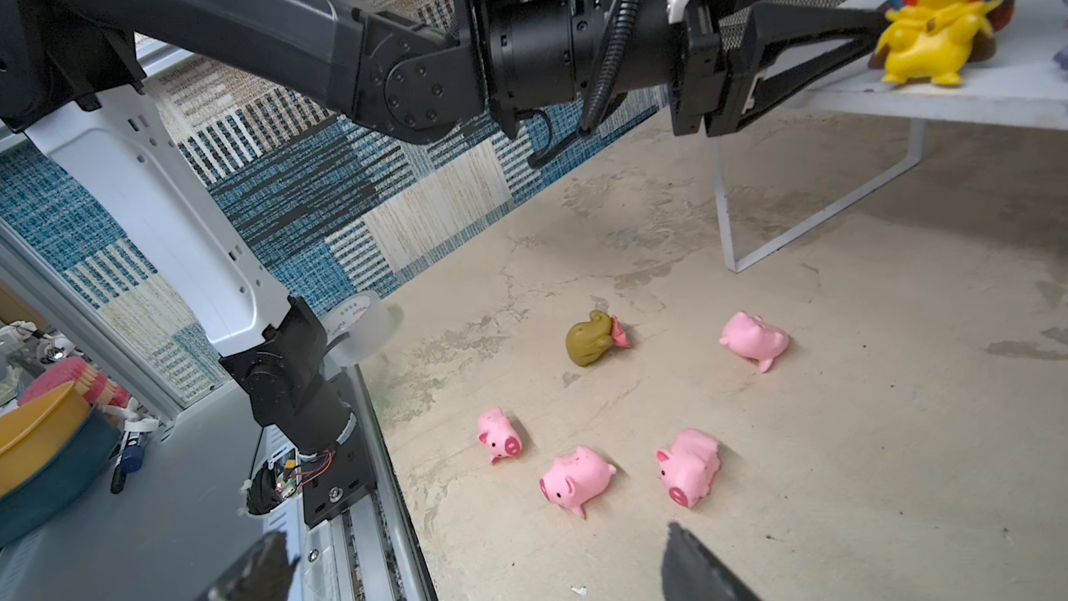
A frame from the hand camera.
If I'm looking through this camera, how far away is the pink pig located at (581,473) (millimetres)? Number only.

295

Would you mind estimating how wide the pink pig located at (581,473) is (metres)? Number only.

0.035

